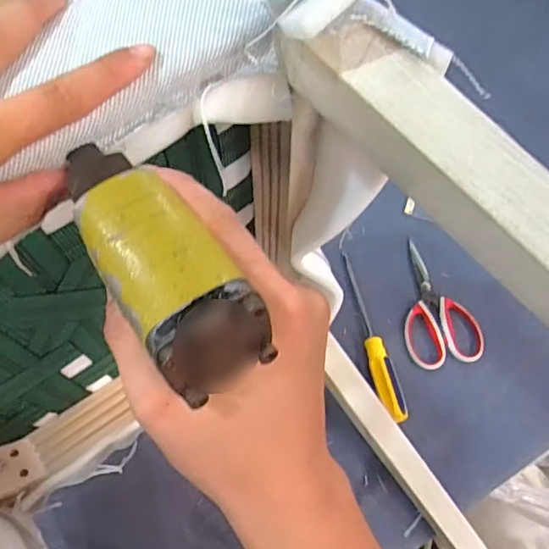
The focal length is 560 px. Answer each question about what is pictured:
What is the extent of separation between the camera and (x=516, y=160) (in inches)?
9.83

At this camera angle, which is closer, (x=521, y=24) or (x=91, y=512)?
(x=91, y=512)

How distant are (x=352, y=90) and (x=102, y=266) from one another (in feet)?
0.476

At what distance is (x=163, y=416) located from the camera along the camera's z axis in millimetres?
225

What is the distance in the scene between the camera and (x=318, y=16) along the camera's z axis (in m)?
0.248

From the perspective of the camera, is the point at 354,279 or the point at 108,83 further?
the point at 354,279

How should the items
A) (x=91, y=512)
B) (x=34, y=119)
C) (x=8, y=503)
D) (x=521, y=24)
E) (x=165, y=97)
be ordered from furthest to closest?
(x=521, y=24)
(x=91, y=512)
(x=8, y=503)
(x=165, y=97)
(x=34, y=119)

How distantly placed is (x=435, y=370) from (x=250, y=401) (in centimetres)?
56.3

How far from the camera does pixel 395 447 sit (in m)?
0.635

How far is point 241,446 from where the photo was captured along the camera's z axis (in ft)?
0.768

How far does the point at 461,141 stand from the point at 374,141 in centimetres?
4.4

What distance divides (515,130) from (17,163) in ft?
3.151

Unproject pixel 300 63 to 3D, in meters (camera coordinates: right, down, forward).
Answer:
(0.014, -0.112, 0.298)

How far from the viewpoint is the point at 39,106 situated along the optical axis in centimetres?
24.7

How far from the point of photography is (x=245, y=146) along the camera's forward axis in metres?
0.471

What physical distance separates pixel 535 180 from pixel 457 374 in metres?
0.547

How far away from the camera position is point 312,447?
9.96 inches

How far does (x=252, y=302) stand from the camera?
0.188 metres

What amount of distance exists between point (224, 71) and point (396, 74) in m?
0.090

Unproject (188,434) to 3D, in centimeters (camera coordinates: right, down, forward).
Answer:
(-3.5, 6.5, 22.8)

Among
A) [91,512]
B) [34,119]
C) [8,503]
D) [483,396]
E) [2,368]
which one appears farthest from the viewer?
[483,396]

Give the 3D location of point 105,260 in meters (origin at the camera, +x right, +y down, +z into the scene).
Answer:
(-0.067, -0.006, 0.224)
